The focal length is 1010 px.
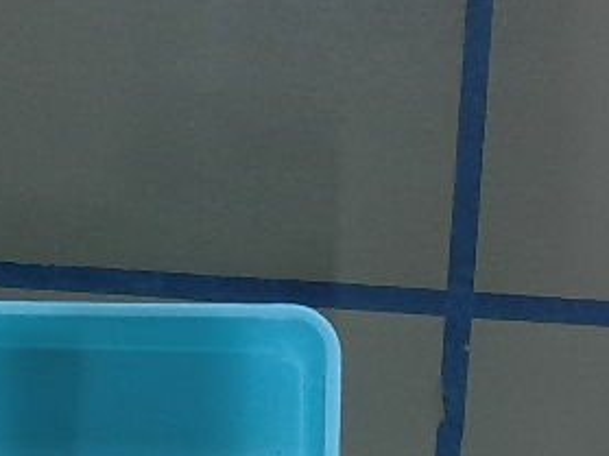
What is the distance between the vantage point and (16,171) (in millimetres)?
409

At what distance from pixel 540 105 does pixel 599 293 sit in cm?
7.8

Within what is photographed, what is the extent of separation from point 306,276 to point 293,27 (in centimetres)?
10.1

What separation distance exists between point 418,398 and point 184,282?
0.341 ft

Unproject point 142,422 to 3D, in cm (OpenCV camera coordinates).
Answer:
(-6.4, 7.7, 39.2)

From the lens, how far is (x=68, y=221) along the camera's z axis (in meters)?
0.41

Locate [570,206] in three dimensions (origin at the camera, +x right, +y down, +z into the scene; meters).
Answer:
(0.105, -0.008, 0.407)

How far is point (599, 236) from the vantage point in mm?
405

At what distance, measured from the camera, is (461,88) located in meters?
0.41

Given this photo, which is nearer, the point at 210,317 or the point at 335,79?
the point at 210,317

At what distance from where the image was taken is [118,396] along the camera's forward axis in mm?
393

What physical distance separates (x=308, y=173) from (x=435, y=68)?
2.58 inches

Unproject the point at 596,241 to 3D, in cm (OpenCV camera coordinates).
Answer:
(11.5, 0.6, 40.5)

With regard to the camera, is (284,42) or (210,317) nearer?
(210,317)

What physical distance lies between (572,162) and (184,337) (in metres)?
0.17

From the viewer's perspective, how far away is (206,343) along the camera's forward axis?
369mm

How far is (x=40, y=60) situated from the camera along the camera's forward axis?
0.41 meters

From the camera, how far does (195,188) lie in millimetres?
408

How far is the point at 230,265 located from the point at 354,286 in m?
0.05

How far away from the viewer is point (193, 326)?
319mm
